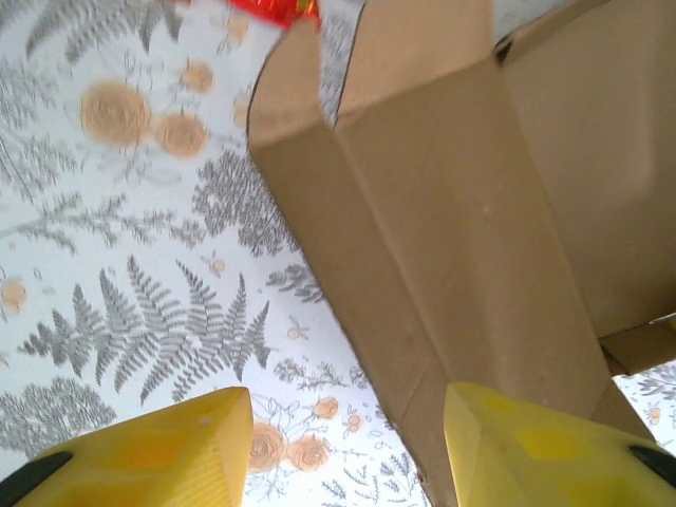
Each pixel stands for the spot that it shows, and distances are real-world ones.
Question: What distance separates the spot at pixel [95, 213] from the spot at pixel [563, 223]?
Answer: Roughly 35.1 centimeters

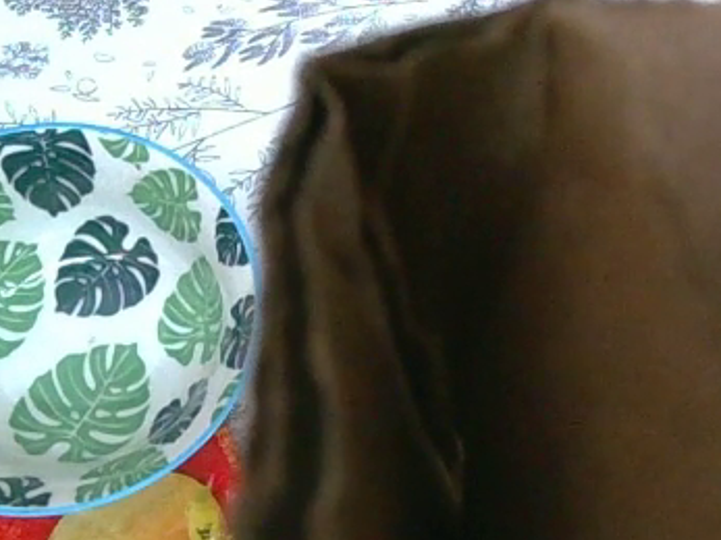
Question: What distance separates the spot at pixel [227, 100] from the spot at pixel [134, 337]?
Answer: Roughly 10.6 centimeters

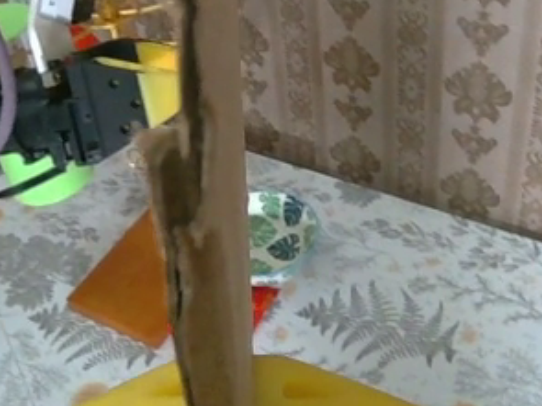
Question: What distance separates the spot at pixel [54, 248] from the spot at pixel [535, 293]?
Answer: Roughly 53.5 centimeters

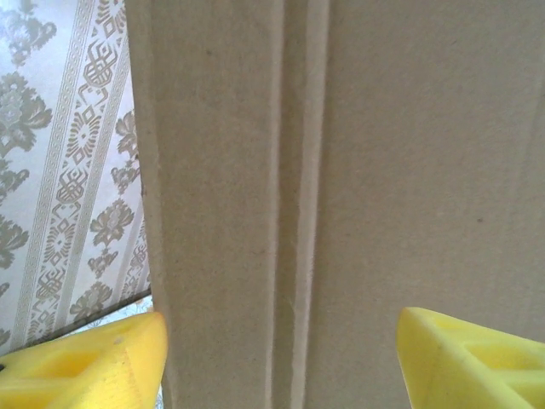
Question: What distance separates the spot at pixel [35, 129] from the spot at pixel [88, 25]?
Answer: Roughly 10.7 centimeters

